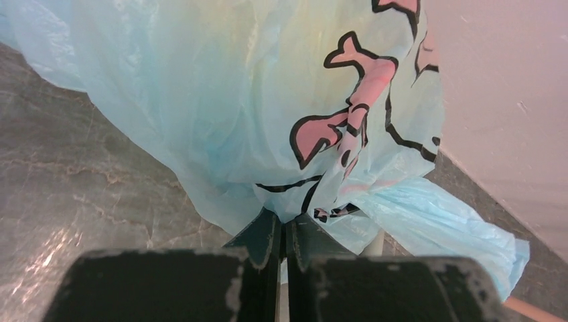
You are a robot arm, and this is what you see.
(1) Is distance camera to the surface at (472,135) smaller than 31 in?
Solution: yep
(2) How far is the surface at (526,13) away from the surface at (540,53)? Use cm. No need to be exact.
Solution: 4 cm
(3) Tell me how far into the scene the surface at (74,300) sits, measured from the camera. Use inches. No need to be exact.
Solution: 1 in
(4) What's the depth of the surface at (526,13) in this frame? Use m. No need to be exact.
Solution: 0.20 m
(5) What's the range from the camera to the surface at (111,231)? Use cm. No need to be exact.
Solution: 19 cm
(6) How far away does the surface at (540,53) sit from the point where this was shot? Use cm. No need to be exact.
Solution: 22 cm
